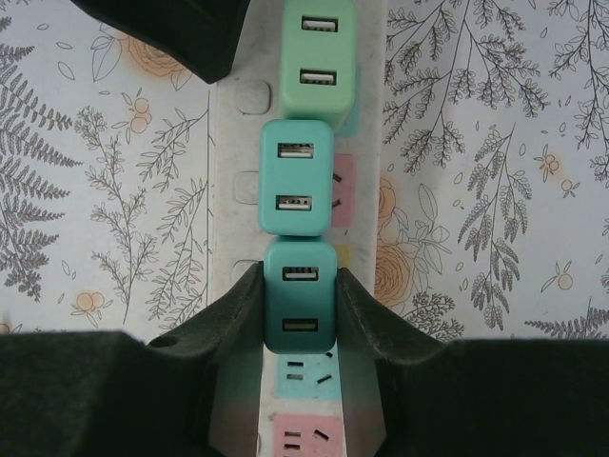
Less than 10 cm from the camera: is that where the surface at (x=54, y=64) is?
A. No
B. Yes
A.
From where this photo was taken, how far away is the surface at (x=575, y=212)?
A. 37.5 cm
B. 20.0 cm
B.
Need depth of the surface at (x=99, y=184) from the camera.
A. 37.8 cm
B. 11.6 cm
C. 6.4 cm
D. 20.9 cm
D.
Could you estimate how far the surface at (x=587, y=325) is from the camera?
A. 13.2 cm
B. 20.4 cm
B.
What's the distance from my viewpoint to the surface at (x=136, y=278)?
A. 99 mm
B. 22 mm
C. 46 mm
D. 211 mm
D.
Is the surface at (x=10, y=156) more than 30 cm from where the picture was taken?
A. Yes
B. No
B.
